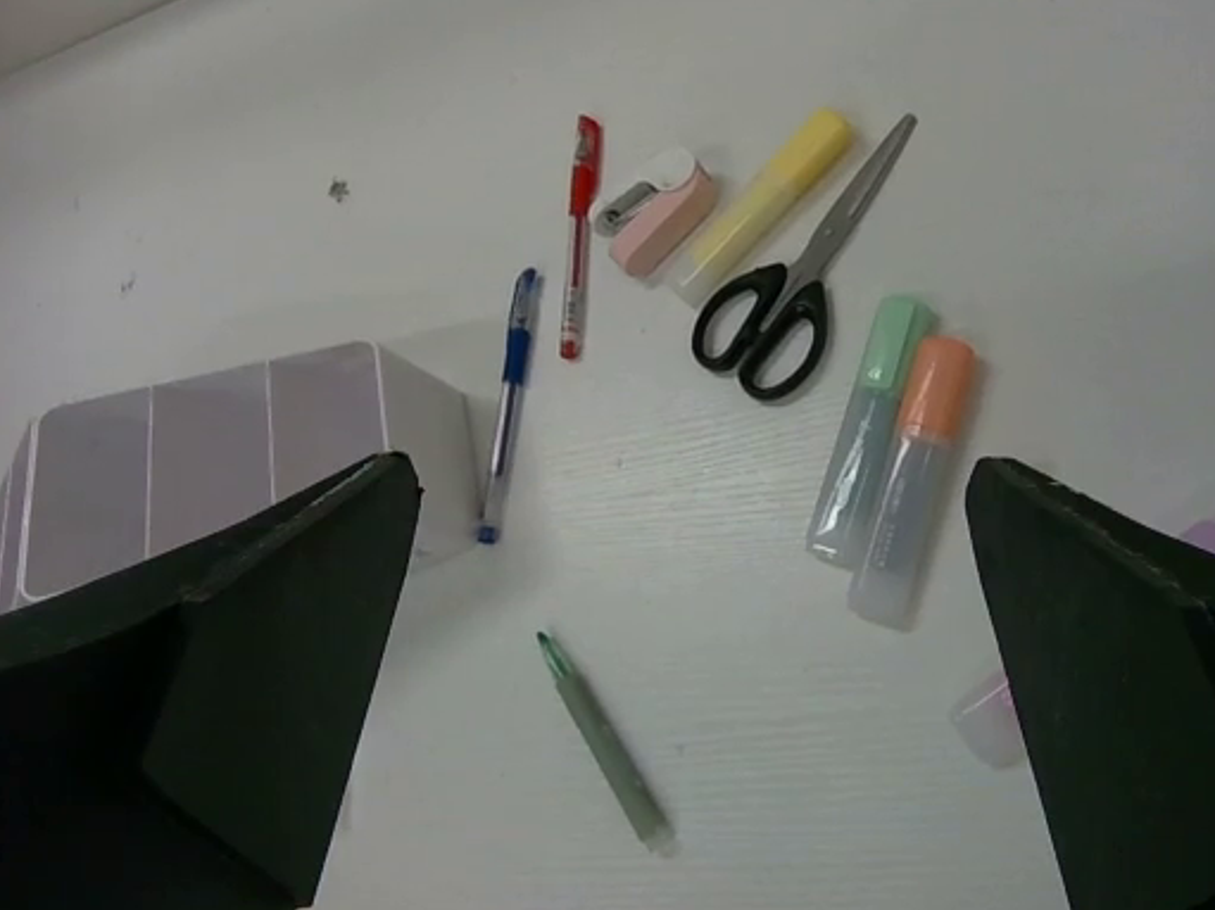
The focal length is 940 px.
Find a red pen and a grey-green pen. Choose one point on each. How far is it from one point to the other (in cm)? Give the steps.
Red pen: at (576, 231), depth ≈ 51.0 cm
Grey-green pen: at (605, 737), depth ≈ 39.6 cm
Gap in the image plane ≈ 23.0 cm
Depth gap = 51.0 - 39.6 = 11.4 cm
Distance = sqrt(gap in the image plane^2 + depth gap^2) = sqrt(23.0^2 + 11.4^2) = 25.7 cm
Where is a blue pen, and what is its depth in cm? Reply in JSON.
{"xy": [507, 397], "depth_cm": 48.7}
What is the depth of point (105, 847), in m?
0.07
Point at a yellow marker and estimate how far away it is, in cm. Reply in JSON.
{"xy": [766, 203], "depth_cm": 45.2}
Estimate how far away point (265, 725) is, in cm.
9.9
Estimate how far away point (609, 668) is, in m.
0.41
